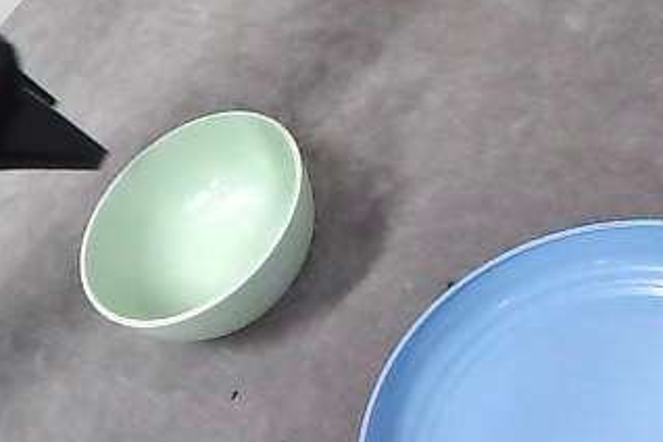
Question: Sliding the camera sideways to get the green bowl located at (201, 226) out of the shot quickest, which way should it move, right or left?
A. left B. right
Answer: B.

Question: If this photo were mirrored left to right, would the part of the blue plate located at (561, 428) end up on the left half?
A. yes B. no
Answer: A.

